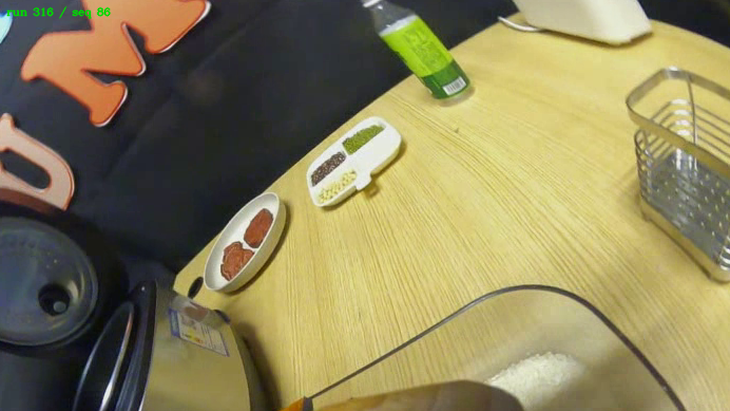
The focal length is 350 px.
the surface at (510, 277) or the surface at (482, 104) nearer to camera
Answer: the surface at (510, 277)
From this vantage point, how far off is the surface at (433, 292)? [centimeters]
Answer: 27.7 cm
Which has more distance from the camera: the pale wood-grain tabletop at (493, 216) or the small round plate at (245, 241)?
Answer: the small round plate
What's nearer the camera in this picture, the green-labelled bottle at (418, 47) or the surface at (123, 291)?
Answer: the surface at (123, 291)
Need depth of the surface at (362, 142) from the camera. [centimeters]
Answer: 52.3 cm
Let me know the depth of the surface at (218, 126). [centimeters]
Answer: 63.3 cm
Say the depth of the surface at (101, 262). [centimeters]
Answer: 28.6 cm
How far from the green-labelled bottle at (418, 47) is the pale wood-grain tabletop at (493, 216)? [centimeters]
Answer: 26.7 cm
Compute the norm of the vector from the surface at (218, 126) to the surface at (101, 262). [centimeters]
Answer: 43.0 cm
